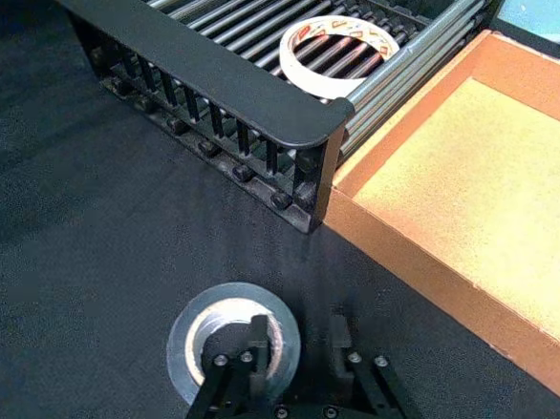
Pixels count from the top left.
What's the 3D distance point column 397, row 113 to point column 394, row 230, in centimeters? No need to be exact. 8 centimeters
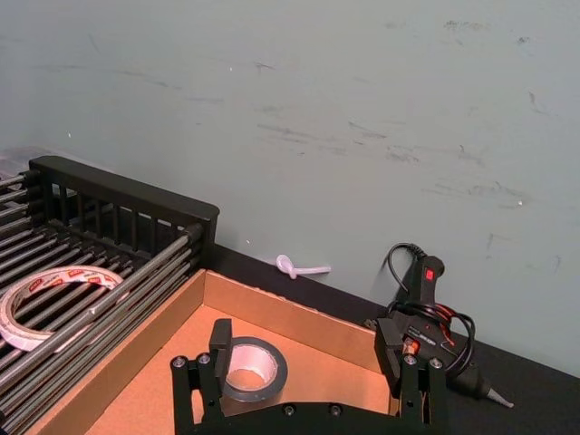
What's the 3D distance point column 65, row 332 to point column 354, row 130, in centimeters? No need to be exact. 29 centimeters
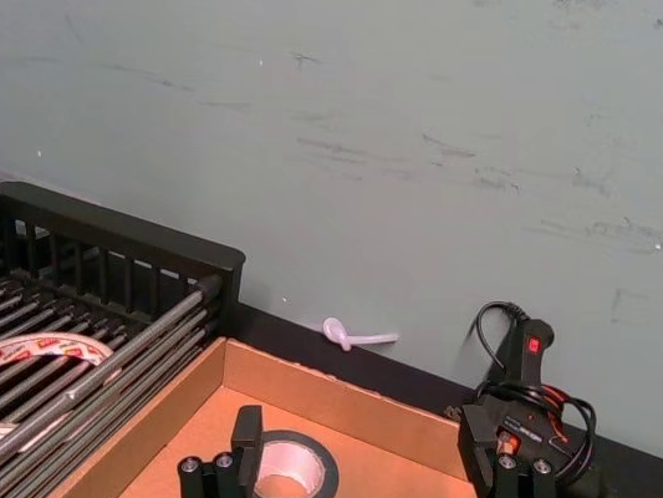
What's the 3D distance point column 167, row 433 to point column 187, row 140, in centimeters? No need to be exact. 25 centimeters
